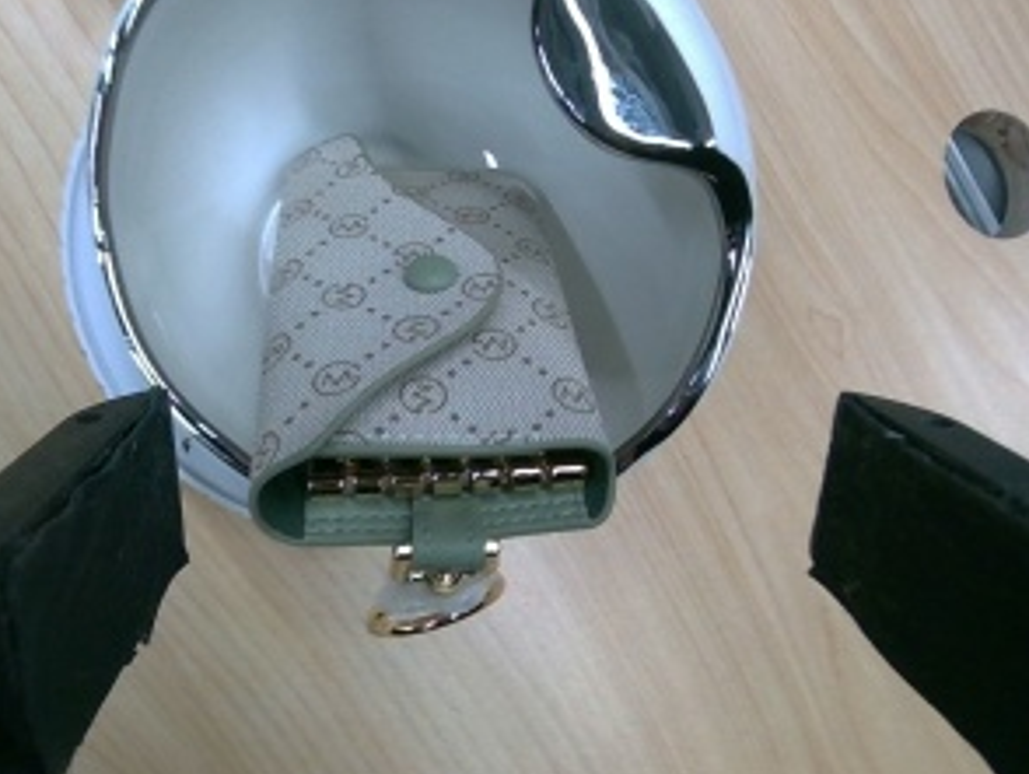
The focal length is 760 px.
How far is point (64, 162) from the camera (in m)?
0.215
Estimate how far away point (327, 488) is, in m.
0.125
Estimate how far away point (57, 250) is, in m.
0.214
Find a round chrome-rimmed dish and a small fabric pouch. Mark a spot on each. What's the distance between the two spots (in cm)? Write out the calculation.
Round chrome-rimmed dish: at (628, 141), depth ≈ 12.2 cm
Small fabric pouch: at (432, 450), depth ≈ 12.2 cm
Difference in the image plane ≈ 5.9 cm
Depth difference = 12.2 - 12.2 = 0.0 cm
Straight-line distance = √(difference in the image plane² + depth difference²) = √(5.9² + 0.0²) = 5.9 cm
